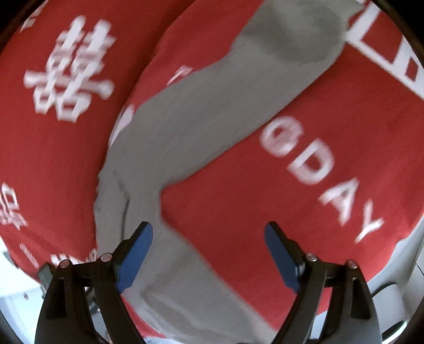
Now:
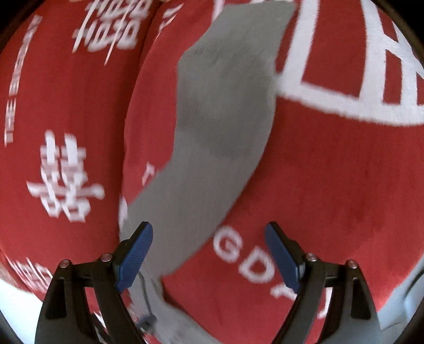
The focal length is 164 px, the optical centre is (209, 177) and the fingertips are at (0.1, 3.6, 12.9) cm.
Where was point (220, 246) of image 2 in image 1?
[273, 135]
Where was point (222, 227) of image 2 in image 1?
[278, 118]
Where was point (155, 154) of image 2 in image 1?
[196, 58]
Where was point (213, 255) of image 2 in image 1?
[258, 147]
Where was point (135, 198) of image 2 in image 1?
[147, 101]
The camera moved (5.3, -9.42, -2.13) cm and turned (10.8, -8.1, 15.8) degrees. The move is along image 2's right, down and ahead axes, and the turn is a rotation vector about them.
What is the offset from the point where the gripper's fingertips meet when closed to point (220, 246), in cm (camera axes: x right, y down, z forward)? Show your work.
Match in image 1: (273, 135)
Lens distortion: too large to triangulate
Estimated depth ≈ 14.3 cm
Right of the camera ≈ 1.1 cm
Down from the camera ≈ 6.4 cm
Offset = (right, down, depth) − fingertips = (1.1, 6.4, 14.3) − (0.1, 3.6, 12.9) = (1.0, 2.8, 1.4) cm
If I closed now, would that point be between the fingertips? no
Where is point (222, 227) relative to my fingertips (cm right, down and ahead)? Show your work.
Match in image 1: (278, 118)
Lens distortion: too large to triangulate
Estimated depth ≈ 14.2 cm
Right of the camera ≈ 1.2 cm
Down from the camera ≈ 4.5 cm
Offset = (right, down, depth) − fingertips = (1.2, 4.5, 14.2) − (0.1, 3.6, 12.9) = (1.1, 0.9, 1.3) cm
If I closed now, would that point be between the fingertips? maybe
